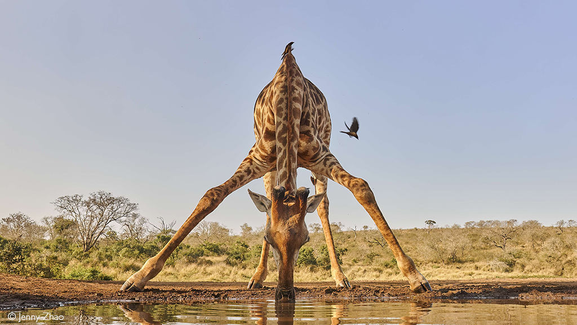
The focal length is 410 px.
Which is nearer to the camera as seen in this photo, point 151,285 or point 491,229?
point 151,285

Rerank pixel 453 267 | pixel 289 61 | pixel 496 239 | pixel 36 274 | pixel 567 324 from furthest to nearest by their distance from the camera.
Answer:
pixel 496 239 → pixel 453 267 → pixel 36 274 → pixel 289 61 → pixel 567 324

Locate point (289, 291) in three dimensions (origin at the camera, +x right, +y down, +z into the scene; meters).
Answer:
(0.02, 1.54, 4.93)

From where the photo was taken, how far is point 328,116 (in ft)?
34.3

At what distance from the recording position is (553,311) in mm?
4371

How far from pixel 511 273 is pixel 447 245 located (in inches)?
382

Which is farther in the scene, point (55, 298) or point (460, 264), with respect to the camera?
point (460, 264)

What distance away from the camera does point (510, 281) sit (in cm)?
1052

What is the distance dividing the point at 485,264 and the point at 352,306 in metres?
19.3

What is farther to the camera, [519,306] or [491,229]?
[491,229]

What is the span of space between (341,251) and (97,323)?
22.0 m

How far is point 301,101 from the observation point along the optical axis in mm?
7742

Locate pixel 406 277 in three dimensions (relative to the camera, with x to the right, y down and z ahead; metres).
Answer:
(1.84, 1.78, 6.39)

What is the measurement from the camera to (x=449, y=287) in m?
7.52

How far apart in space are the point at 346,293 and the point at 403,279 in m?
8.71

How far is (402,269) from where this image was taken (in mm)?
6328

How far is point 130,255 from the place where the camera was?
68.1ft

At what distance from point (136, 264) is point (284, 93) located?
14.1 meters

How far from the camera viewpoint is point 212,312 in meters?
4.44

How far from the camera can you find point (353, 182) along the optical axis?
692cm

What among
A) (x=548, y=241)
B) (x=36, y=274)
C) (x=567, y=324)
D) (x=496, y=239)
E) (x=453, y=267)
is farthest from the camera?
(x=496, y=239)

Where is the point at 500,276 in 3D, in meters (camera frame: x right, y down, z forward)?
(8.02, 4.29, 15.54)

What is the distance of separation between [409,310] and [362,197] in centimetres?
244
